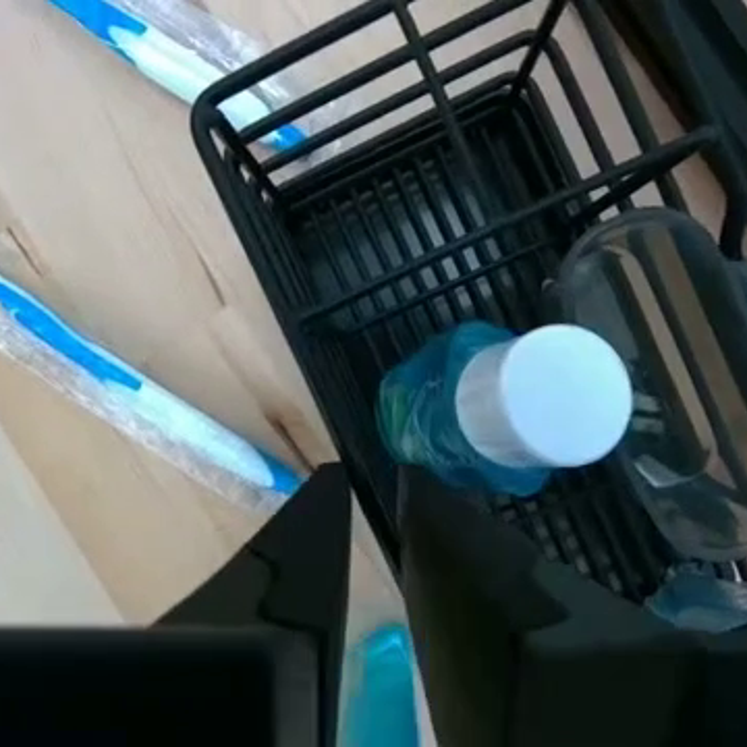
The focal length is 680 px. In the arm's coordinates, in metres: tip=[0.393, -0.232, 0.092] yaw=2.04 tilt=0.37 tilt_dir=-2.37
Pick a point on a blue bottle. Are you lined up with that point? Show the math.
Blue bottle: at (505, 405)
Where the gripper would land: (382, 433)
Error right in the picture ≈ 0.021 m
Error up in the picture ≈ 0.014 m
Picture right, in the arm's axes = (cos(yaw), sin(yaw)) = (cos(2.04), sin(2.04)) = (-0.452, 0.892)
Picture up, in the arm's axes = (-sin(yaw), cos(yaw)) = (-0.892, -0.452)
Move = error right × picture right + error up × picture up = 0.021 × (-0.452, 0.892) + 0.014 × (-0.892, -0.452) = (-0.022, 0.012) m
New position = tip + move = (0.393, -0.232) + (-0.022, 0.012) = (0.371, -0.220) m
Length of the move = √((-0.022)² + 0.012²) = 0.025 m
Lined up (within 0.02 m)? 0.025 ≥ 0.02, so no
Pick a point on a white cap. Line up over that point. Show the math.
White cap: at (542, 384)
Where the gripper would land: (382, 433)
Error right in the picture ≈ 0.026 m
Error up in the picture ≈ 0.017 m
Picture right, in the arm's axes = (cos(yaw), sin(yaw)) = (cos(2.04), sin(2.04)) = (-0.452, 0.892)
Picture up, in the arm's axes = (-sin(yaw), cos(yaw)) = (-0.892, -0.452)
Move = error right × picture right + error up × picture up = 0.026 × (-0.452, 0.892) + 0.017 × (-0.892, -0.452) = (-0.027, 0.016) m
New position = tip + move = (0.393, -0.232) + (-0.027, 0.016) = (0.366, -0.216) m
Length of the move = √((-0.027)² + 0.016²) = 0.031 m
Lined up already (within 0.02 m)? 0.031 ≥ 0.02, so no
